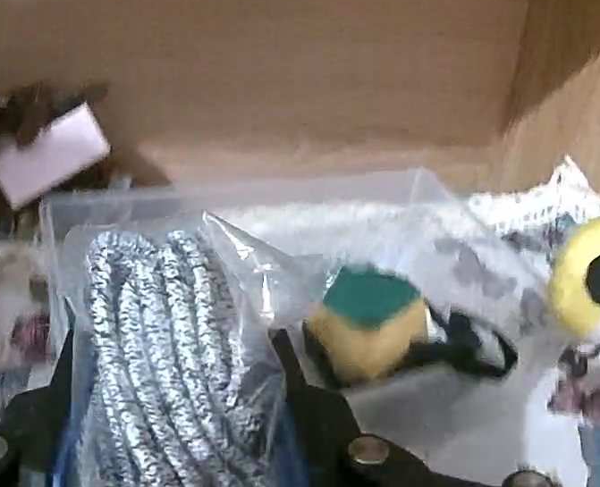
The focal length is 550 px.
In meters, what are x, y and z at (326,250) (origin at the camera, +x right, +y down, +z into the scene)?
(0.020, 0.005, 0.411)

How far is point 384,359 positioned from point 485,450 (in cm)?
10.0

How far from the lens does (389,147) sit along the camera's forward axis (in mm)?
525

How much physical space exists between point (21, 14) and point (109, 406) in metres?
0.32

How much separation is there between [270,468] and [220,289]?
0.04 m

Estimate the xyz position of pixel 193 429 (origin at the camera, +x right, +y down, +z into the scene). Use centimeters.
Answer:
(-1.9, 3.5, 9.8)

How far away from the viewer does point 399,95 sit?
1.631ft

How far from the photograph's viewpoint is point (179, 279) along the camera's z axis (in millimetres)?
112

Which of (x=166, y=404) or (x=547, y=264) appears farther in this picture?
(x=547, y=264)

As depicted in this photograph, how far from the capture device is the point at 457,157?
57.5cm

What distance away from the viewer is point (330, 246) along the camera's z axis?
0.42 meters

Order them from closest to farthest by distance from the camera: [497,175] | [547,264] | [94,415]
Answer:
[94,415]
[547,264]
[497,175]

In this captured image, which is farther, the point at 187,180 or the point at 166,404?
the point at 187,180

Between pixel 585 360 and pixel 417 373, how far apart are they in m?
0.22

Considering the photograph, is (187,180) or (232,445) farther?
(187,180)

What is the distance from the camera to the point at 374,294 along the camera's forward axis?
270mm

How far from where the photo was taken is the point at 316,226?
42.7cm

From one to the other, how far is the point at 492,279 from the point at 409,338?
18.8 centimetres

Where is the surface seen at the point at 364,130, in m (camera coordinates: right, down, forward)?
(0.061, -0.103, 0.500)

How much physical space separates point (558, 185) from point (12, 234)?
480mm

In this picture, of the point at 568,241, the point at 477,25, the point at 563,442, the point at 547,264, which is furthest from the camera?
the point at 477,25

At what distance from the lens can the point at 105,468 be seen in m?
0.09

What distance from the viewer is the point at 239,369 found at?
10.7 centimetres
